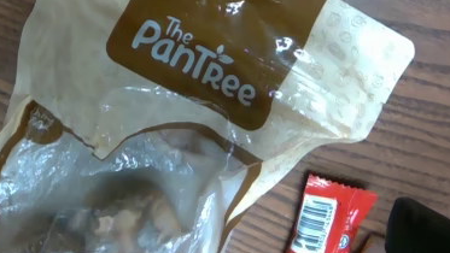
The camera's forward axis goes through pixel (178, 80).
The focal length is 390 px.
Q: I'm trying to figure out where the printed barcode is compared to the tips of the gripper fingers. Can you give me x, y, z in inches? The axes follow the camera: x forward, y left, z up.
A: 3.7, -2.7, -1.1
